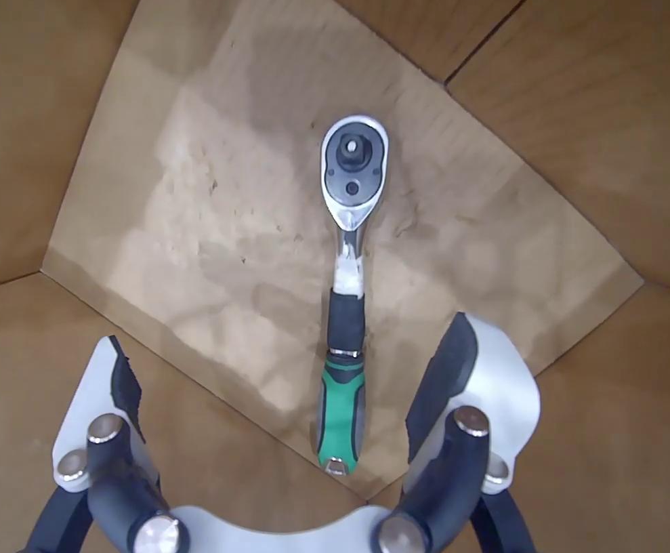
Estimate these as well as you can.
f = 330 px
Prompt: Camera-wise, point (603, 495) or point (131, 526), which is closer?
Response: Point (131, 526).

Prompt: Camera-wise, point (400, 196) or point (111, 401), which is closer?
Response: Point (111, 401).

Prompt: Camera-wise, point (166, 401) or point (53, 135), which is closer?
Response: Point (53, 135).

